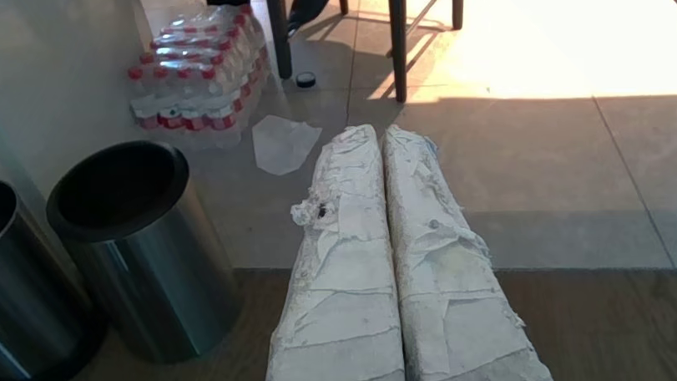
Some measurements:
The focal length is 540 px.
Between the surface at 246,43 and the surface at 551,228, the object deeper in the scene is the surface at 246,43.
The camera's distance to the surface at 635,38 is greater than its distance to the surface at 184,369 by 62 cm.
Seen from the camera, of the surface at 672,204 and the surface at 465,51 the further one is the surface at 465,51.
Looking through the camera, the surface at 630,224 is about 105 cm away.
